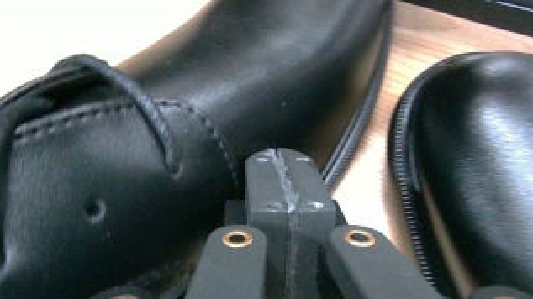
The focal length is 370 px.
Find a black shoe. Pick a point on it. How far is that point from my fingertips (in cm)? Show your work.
Where the fingertips would meet: at (275, 182), depth: about 11.2 cm
Black shoe: at (59, 192), depth: about 8.6 cm
Ahead = object depth - fingertip depth = 8.6 - 11.2 = -2.6 cm
Right of the fingertips: about -5.3 cm
Down from the fingertips: about 0.1 cm
Straight-line distance = sqrt(ahead^2 + right^2 + down^2) = sqrt((-2.6)^2 + (-5.3)^2 + 0.1^2) = 5.9 cm
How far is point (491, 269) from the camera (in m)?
0.093
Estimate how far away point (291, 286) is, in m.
0.082
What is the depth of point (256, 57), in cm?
11.9
